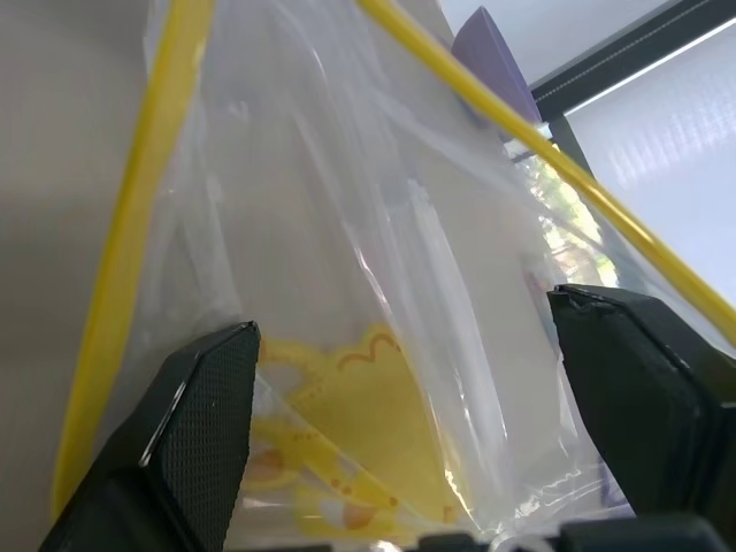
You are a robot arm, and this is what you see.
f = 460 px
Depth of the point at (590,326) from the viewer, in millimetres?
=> 82 millimetres.
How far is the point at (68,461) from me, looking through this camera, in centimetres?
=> 7.5 centimetres.
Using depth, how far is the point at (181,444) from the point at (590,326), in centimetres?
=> 7.1 centimetres.
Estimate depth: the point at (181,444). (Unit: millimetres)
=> 65 millimetres.
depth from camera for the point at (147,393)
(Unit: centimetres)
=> 6.9 centimetres.
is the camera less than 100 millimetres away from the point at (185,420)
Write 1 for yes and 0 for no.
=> 1
